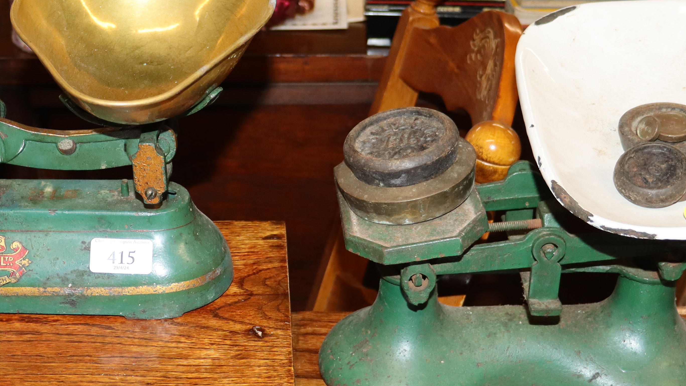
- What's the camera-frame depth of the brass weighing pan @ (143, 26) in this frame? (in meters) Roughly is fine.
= 1.04
